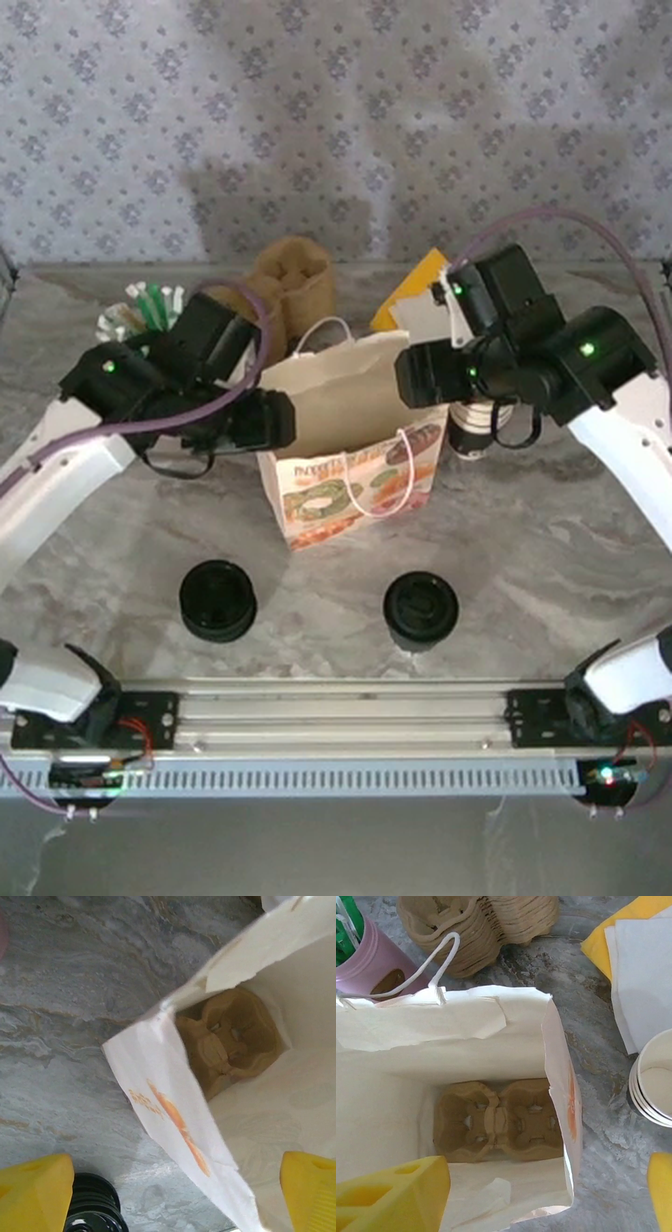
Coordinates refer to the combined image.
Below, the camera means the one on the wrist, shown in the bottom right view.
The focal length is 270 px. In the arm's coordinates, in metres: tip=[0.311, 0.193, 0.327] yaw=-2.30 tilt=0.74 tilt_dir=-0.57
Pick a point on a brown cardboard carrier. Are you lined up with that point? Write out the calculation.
Brown cardboard carrier: at (499, 1120)
Going straight down, the gripper lands at: (579, 1149)
Gap right in the image ≈ -0.098 m
Gap up in the image ≈ 0.039 m
Image right, in the arm's axes = (cos(yaw), sin(yaw)) = (cos(-2.30), sin(-2.30)) = (-0.666, -0.746)
Image up, in the arm's axes = (-sin(yaw), cos(yaw)) = (0.746, -0.666)
Move = gap right × image right + gap up × image up = -0.098 × (-0.666, -0.746) + 0.039 × (0.746, -0.666) = (0.094, 0.047) m
New position = tip + move = (0.311, 0.193) + (0.094, 0.047) = (0.405, 0.240) m
Length of the move = √(0.094² + 0.047²) = 0.105 m
Lined up (within 0.02 m)? 0.105 ≥ 0.02, so no
